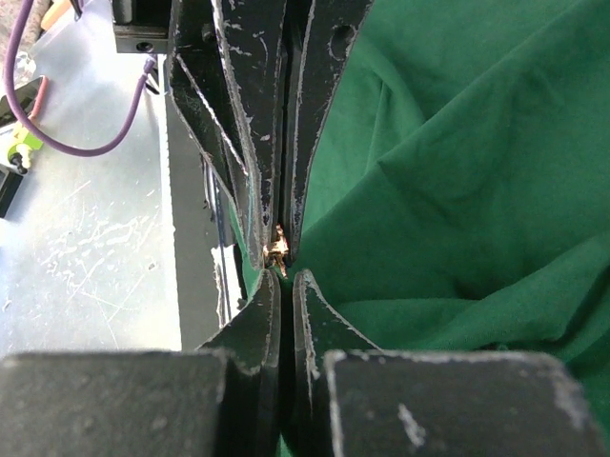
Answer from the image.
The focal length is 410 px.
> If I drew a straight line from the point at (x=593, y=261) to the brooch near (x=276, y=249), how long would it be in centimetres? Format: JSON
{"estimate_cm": 13.0}
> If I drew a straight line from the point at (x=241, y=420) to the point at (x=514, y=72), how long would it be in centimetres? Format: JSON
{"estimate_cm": 25.2}
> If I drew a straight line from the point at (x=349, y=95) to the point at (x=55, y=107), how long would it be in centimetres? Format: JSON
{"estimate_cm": 49.4}
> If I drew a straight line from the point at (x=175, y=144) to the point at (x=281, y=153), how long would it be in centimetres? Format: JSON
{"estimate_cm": 31.7}
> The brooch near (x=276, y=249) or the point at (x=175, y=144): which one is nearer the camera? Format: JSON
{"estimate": "brooch near (x=276, y=249)"}
